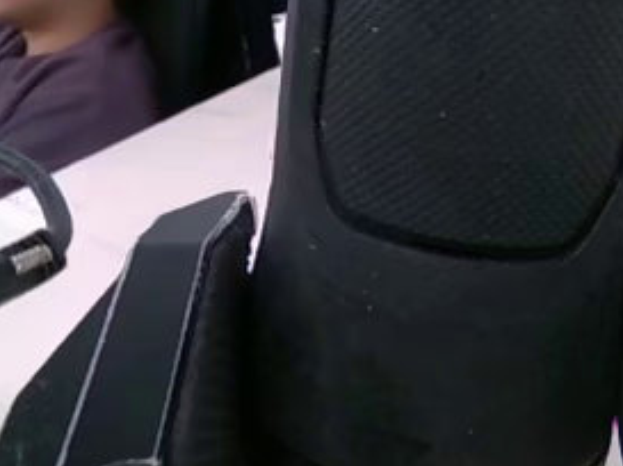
the surface at (103, 311) distance from lens = 7.4 centimetres
Distance (the surface at (480, 362), the surface at (238, 327)) = 2.3 centimetres
the surface at (393, 453) depth value = 7.9 centimetres
the surface at (238, 327) z distance from camera = 8.6 centimetres
d(the surface at (103, 311), the surface at (539, 179)) = 3.7 centimetres
viewer distance to the surface at (156, 37) = 95.9 centimetres
3D dist the surface at (393, 453) to the surface at (10, 44) = 99.8 centimetres
